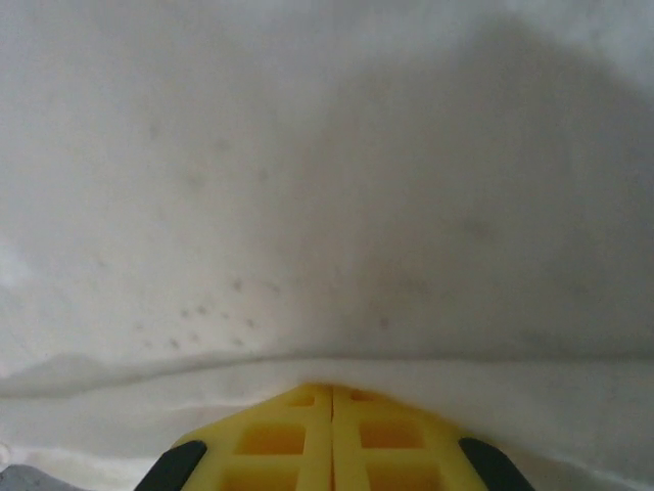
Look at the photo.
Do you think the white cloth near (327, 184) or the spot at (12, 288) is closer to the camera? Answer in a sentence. I'd say the white cloth near (327, 184).
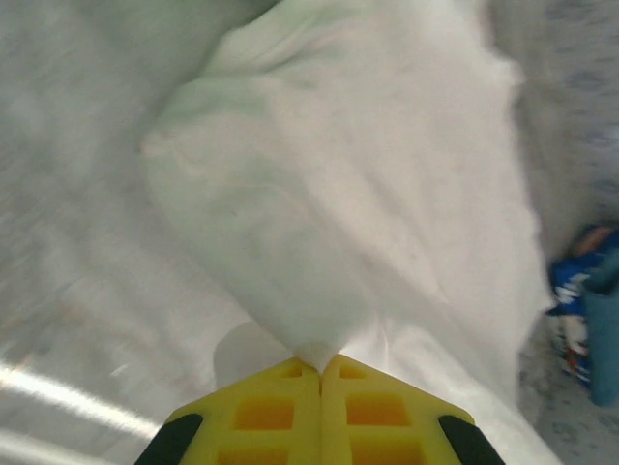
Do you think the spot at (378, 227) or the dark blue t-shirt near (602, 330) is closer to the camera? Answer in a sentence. I'd say the spot at (378, 227).
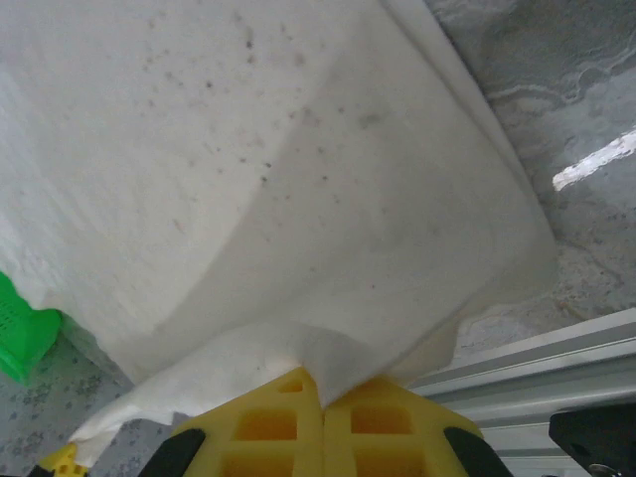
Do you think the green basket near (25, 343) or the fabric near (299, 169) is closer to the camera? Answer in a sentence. I'd say the fabric.
